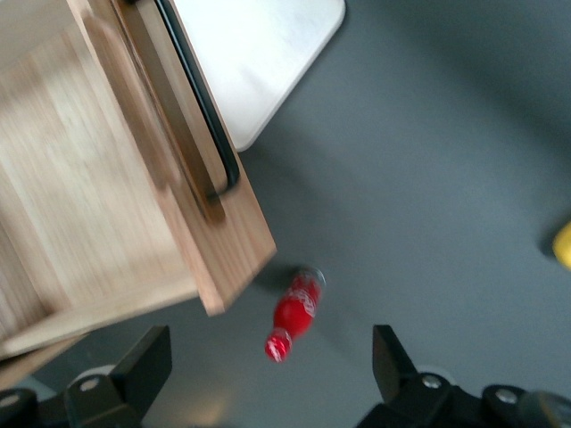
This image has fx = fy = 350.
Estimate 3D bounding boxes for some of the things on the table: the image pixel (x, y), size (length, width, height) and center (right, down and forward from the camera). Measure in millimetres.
red soda bottle: [294, 313], [47, 36, 189], [19, 126, 475] mm

